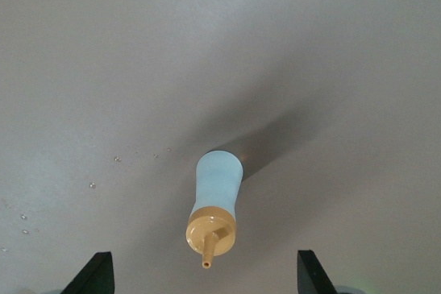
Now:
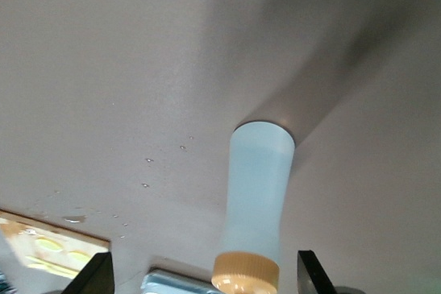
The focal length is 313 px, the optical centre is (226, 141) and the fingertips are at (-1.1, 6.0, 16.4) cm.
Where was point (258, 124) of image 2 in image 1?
[224, 153]
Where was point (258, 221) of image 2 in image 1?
[224, 197]
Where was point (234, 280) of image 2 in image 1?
[211, 221]
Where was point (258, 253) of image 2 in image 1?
[226, 210]
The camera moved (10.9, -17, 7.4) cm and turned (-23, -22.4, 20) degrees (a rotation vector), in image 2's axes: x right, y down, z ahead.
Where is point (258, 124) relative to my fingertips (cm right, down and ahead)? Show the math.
Match in image 1: (224, 153)
Lens distortion: small
Corrected for the turn = (224, 153) rotated by (23, 22.4, -20) degrees = (337, -5)
Parallax in y = -5 - 124 = -129 px
Pixels from centre = -5 - 141 = -146 px
Depth = (focal length * move down - pixels from centre * move ahead) / parallax = (313 * (-17) - (-146) * 7.4) / (-129) = (-5321 - (-1080.4)) / (-129) = -4240.6 / (-129) = 32.9 cm
Right of the camera = (x - centre x) * depth / focal length = (258 - 226) * 32.9 / 313 = 3.4 cm
Down from the camera = (y - centre y) * depth / focal length = (124 - 141) * 32.9 / 313 = -1.8 cm
From the fingertips = (right, down, depth) - fingertips = (3.4, -1.8, 32.9) - (-1.1, 6.0, 16.4) = (4.5, -7.8, 16.5) cm
Between the fingers? no
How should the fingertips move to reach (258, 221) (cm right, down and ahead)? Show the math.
Match in image 1: (224, 197)
Lens distortion: small
Corrected for the turn = (224, 197) rotated by (23, 22.4, -20) degrees = (351, 43)
Parallax in y = 43 - 221 = -178 px
Pixels from centre = 43 - 141 = -98 px
Depth = (focal length * move down - pixels from centre * move ahead) / parallax = (313 * (-17) - (-98) * 7.4) / (-178) = (-5321 - (-725.2)) / (-178) = -4595.8 / (-178) = 25.8 cm
Right of the camera = (x - centre x) * depth / focal length = (258 - 226) * 25.8 / 313 = 2.6 cm
Down from the camera = (y - centre y) * depth / focal length = (221 - 141) * 25.8 / 313 = 6.6 cm
From the fingertips = (right, down, depth) - fingertips = (2.6, 6.6, 25.8) - (-1.1, 6.0, 16.4) = (3.7, 0.6, 9.4) cm
Between the fingers? no
